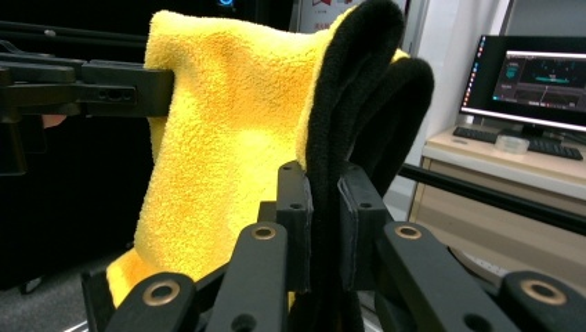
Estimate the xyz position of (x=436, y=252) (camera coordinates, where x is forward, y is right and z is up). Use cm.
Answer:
(6.1, 2.9, -1.8)

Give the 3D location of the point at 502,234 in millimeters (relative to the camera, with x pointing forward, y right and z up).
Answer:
(1127, 794, -260)

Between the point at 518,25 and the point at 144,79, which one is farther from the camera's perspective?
the point at 518,25

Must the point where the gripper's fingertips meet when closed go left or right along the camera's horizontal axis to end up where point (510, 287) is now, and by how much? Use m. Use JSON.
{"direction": "right", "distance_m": 0.030}

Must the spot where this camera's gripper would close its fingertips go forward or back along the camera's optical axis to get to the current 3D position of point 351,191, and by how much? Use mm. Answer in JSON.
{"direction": "back", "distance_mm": 28}

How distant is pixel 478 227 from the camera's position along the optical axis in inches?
46.35

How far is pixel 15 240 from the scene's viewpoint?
114.9 centimetres

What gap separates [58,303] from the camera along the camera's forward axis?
4.105ft

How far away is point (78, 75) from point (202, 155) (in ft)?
0.22

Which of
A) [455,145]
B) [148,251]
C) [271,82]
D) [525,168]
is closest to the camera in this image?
[271,82]

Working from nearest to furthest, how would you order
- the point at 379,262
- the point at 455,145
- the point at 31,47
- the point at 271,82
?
the point at 379,262, the point at 271,82, the point at 31,47, the point at 455,145

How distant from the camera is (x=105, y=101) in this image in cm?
14.4

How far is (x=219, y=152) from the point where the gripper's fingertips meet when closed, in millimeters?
63

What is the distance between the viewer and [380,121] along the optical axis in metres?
0.12

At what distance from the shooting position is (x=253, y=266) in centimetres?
5.7

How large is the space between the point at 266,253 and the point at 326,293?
0.126 feet

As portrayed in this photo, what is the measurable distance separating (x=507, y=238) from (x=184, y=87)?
1332mm

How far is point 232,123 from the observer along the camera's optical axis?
0.15m

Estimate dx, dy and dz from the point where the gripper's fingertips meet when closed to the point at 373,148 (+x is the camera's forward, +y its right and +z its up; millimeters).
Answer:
(5, 23, 13)

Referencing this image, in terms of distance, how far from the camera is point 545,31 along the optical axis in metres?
1.39

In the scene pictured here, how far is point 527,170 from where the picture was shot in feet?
3.30

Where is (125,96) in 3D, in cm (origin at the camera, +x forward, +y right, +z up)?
(14.6, -8.2, 3.4)

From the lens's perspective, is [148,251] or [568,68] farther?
[568,68]

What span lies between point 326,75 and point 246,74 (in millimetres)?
70

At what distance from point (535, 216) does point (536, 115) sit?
0.78 metres

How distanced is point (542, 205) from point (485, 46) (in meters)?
0.92

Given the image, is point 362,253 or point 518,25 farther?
point 518,25
